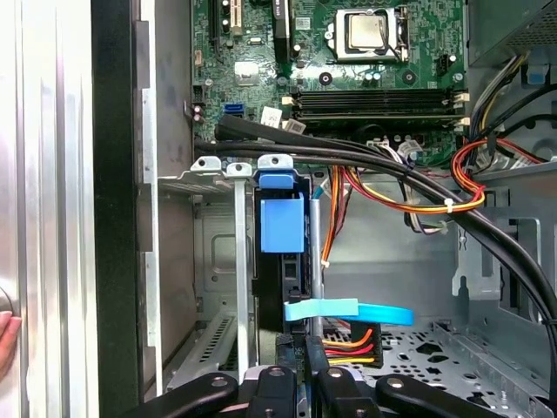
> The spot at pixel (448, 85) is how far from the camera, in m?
0.303
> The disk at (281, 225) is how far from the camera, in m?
0.168
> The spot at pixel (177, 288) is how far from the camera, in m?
0.262
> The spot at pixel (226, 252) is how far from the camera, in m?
0.324
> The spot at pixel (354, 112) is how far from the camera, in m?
0.303
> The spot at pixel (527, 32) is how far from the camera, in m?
0.256
